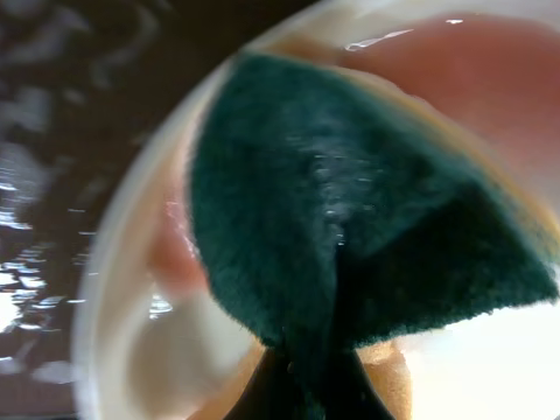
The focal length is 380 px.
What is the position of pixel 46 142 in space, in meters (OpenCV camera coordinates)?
(-0.056, -0.016, 0.097)

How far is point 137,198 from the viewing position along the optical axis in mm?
104

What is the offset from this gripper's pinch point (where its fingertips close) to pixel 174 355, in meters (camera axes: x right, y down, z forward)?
(-0.042, 0.013, 0.031)

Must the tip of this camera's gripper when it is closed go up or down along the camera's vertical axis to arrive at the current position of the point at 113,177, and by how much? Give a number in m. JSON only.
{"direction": "up", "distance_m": 0.042}

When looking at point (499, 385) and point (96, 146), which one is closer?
point (96, 146)

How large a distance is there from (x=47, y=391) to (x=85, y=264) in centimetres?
5.3

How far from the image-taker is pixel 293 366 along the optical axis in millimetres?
69

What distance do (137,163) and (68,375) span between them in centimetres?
7.7

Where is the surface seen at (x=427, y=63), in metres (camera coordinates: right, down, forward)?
(0.037, -0.037, 0.093)

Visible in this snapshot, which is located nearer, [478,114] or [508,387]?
[478,114]

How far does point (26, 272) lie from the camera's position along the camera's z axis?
111 millimetres

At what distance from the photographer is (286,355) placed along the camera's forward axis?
7.4cm

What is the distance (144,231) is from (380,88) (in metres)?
0.07

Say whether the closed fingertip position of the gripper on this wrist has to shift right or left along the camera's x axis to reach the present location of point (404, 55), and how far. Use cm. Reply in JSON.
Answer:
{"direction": "right", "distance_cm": 2.3}

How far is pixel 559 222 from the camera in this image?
11.3cm

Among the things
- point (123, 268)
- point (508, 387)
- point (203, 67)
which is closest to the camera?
point (203, 67)

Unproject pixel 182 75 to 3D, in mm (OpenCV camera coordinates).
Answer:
(-23, -32, 92)

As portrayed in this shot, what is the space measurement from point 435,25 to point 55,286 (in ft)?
0.41

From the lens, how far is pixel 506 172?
0.344ft

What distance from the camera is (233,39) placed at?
8.9cm

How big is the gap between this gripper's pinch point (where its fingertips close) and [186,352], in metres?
0.05

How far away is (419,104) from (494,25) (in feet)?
0.08

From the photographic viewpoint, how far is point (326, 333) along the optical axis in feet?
0.25

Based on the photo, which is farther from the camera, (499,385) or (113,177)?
(499,385)

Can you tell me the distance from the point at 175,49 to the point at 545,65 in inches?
3.71

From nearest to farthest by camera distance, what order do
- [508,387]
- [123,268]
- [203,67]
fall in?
[203,67] → [123,268] → [508,387]

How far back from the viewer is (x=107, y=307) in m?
0.12
